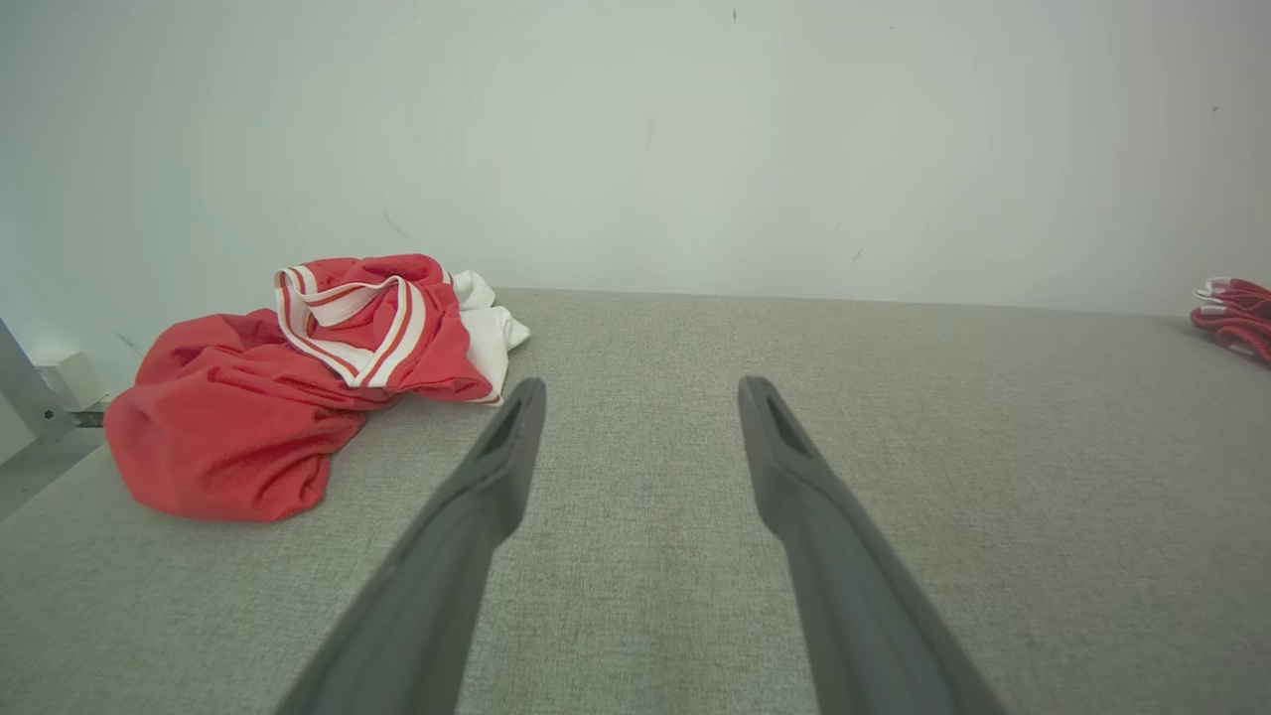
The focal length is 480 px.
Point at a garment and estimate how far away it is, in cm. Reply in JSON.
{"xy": [262, 380], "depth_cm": 23.2}
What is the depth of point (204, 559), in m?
0.202
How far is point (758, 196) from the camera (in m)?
0.575
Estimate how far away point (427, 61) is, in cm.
51.4
